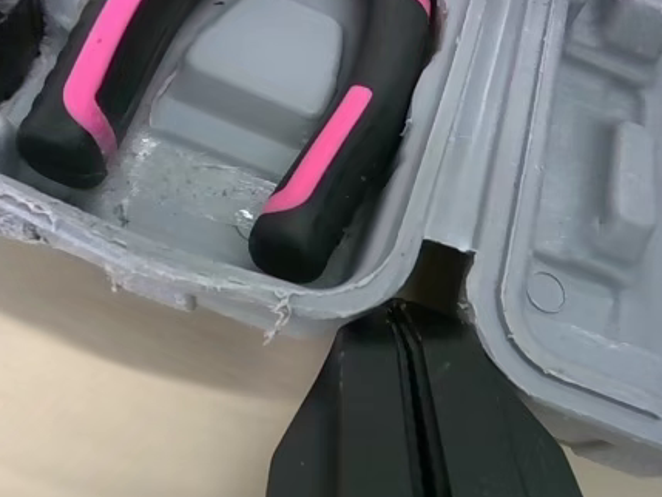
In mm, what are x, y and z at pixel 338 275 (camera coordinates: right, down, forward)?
(1, 4, 91)

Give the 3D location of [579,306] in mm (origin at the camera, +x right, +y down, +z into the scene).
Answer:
(44, 10, 105)

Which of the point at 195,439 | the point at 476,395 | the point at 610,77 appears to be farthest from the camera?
the point at 610,77

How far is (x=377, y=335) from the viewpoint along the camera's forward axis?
0.080m

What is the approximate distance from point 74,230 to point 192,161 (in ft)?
0.102

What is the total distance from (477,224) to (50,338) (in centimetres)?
6.8

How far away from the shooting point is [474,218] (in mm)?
85

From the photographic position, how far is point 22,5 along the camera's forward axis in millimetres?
94

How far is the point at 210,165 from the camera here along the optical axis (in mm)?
101

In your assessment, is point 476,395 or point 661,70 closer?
point 476,395

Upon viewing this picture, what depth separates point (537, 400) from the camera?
7.6 cm

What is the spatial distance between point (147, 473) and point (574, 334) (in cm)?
6.7

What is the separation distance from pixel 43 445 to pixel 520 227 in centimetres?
7.7

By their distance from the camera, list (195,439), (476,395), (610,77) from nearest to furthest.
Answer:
1. (476,395)
2. (195,439)
3. (610,77)

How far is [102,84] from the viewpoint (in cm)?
8.5

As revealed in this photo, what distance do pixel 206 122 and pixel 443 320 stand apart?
0.052m

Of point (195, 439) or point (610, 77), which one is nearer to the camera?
point (195, 439)

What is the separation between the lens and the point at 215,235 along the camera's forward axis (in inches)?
3.76

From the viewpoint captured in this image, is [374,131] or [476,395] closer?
[476,395]

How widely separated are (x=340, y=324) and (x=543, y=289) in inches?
1.77

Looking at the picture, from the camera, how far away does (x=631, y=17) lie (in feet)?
0.413

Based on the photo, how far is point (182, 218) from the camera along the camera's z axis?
9.6cm

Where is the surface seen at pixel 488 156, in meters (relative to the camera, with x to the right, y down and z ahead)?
(0.023, -0.014, 0.090)
